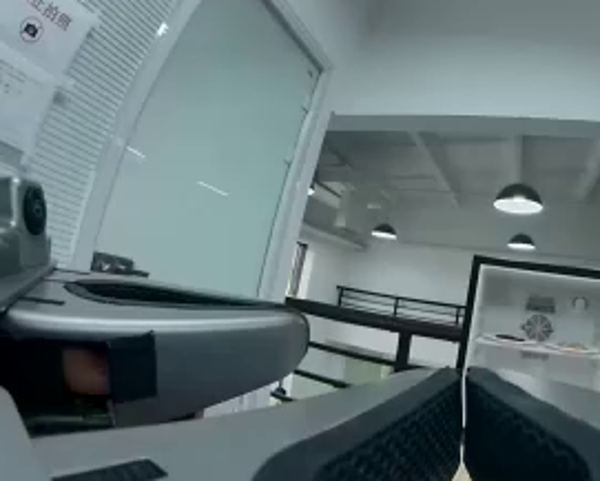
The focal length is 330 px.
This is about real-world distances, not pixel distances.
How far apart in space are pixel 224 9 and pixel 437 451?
5.979 ft

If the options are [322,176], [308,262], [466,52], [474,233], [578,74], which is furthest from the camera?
[308,262]

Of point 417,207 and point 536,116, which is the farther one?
point 417,207

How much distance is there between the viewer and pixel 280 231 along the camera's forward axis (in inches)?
77.66

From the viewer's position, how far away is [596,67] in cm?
119.9

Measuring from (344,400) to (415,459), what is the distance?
0.078 ft

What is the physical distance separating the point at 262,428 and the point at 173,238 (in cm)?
157.8

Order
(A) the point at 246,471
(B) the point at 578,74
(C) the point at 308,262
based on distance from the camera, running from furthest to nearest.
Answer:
(C) the point at 308,262 > (B) the point at 578,74 > (A) the point at 246,471

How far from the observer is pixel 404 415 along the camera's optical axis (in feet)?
0.249

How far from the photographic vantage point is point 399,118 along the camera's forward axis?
1916 millimetres

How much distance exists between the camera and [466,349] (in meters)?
0.751

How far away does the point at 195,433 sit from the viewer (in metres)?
0.072

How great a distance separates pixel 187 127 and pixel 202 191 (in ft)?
0.940

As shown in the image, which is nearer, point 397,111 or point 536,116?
point 536,116

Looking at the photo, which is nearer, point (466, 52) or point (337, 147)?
point (466, 52)

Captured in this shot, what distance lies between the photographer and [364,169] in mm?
5202

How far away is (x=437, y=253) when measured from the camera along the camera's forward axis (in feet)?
16.546

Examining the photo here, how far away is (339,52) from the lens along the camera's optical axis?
2.086 meters

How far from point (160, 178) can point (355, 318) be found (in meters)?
1.155

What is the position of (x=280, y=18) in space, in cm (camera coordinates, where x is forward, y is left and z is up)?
(170.2, 19.5, 116.3)

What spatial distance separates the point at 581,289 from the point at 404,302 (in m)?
4.589

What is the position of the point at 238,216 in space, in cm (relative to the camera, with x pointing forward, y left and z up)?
(180.2, 31.0, 11.8)

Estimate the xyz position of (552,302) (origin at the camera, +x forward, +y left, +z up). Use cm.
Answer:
(79.2, -71.8, -20.9)
